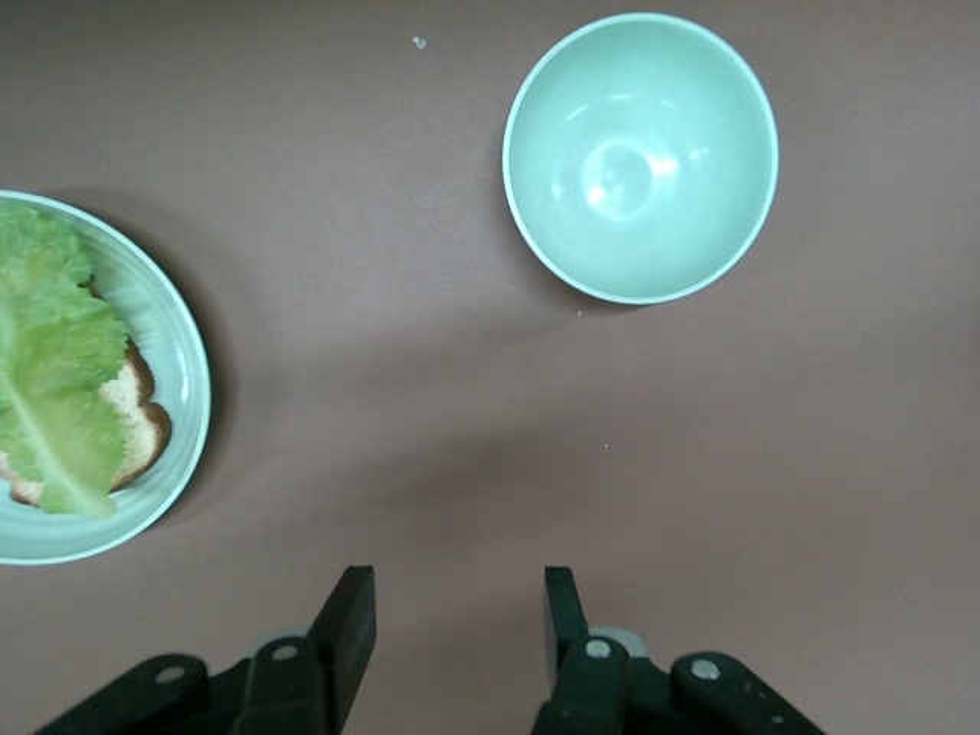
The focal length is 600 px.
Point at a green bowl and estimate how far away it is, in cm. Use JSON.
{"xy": [640, 155], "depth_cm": 32.6}
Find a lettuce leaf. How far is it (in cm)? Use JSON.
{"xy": [55, 360], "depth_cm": 30.3}
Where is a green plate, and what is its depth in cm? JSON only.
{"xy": [161, 345], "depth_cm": 33.0}
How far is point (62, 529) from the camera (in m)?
0.335
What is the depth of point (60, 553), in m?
0.329
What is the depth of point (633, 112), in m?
0.318
